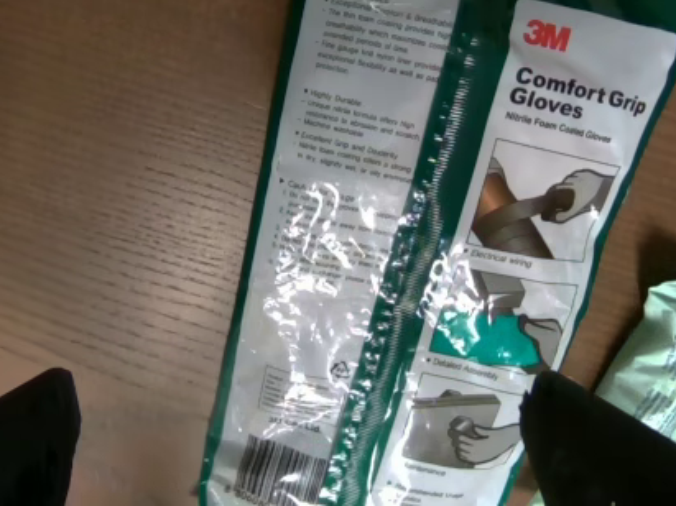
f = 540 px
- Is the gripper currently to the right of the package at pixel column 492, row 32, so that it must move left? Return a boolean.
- false
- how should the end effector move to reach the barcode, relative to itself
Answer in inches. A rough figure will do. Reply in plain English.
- The gripper-frame move from the fingertips to the barcode is 0 in to the left, 5 in down and 3 in forward.
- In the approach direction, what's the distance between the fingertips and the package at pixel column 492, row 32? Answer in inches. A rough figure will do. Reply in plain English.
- The gripper's remaining advance to be level with the package at pixel column 492, row 32 is 5 in.
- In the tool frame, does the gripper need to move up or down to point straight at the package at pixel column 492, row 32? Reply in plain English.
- In the gripper's frame, the vertical direction toward the package at pixel column 492, row 32 is up.
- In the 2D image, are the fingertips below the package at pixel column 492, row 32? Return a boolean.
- True.
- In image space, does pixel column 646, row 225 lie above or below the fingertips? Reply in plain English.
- Pixel column 646, row 225 appears above the fingertips in the picture.
